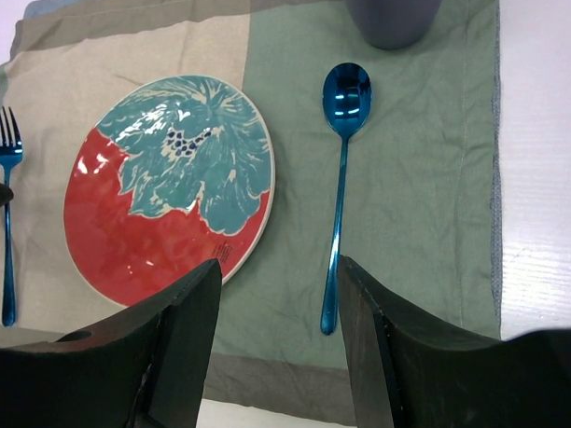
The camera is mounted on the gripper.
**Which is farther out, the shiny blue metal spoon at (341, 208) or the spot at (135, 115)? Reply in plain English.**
Comparing how far the shiny blue metal spoon at (341, 208) and the spot at (135, 115) are from the camera, the farther is the spot at (135, 115).

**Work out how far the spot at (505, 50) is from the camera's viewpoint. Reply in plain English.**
The camera sees the spot at (505, 50) at a depth of 27.4 centimeters.

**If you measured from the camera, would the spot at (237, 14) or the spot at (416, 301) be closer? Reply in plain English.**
Weighing the spot at (237, 14) against the spot at (416, 301) for camera distance, the nearer is the spot at (416, 301).

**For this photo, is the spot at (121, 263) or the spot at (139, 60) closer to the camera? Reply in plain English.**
Between the spot at (139, 60) and the spot at (121, 263), the nearer to the camera turns out to be the spot at (121, 263).

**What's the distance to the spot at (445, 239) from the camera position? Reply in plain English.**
The depth of the spot at (445, 239) is 25.2 centimeters.

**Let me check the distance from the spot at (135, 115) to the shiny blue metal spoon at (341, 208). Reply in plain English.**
The Euclidean distance from the spot at (135, 115) to the shiny blue metal spoon at (341, 208) measures 22.0 centimeters.

